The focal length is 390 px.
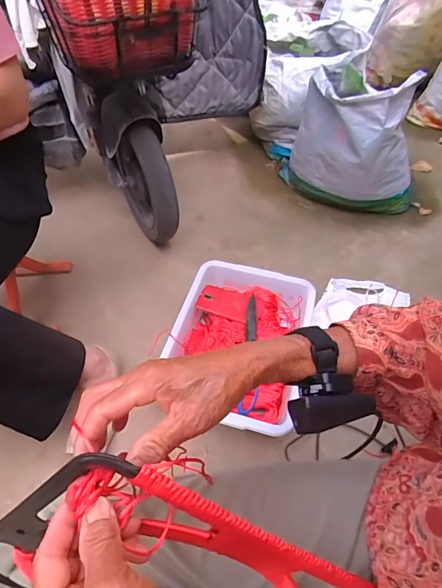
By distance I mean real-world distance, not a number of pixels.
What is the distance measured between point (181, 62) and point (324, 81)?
47.9cm

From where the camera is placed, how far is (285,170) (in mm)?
1520

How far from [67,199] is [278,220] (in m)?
0.691

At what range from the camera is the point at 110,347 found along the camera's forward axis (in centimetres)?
96.3

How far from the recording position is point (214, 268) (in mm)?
1061

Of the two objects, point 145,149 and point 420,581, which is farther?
point 145,149

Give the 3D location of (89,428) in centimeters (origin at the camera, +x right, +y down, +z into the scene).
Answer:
(-9.5, 9.8, 28.3)

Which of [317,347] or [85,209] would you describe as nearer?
[317,347]

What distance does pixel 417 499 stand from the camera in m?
0.316

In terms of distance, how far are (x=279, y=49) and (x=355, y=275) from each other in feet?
3.107

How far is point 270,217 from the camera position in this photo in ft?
4.450

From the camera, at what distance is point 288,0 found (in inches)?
87.23

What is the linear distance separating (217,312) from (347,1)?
1.935m

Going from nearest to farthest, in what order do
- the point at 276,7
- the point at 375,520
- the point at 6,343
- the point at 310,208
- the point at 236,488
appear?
the point at 375,520, the point at 236,488, the point at 6,343, the point at 310,208, the point at 276,7

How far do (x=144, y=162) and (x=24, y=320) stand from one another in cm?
50.1

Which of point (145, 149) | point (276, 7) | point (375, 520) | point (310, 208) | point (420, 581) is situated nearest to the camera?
point (420, 581)

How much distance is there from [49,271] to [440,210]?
131.5cm

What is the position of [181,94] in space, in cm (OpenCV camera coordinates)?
(-13.5, -67.8, 133.2)

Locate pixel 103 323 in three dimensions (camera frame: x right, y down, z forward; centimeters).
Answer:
(-31.3, 7.8, 104.7)

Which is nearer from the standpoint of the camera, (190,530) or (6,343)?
(190,530)

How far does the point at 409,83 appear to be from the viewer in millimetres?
1056

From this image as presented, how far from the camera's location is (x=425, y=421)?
39.2 cm

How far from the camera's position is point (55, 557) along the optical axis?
0.239 metres
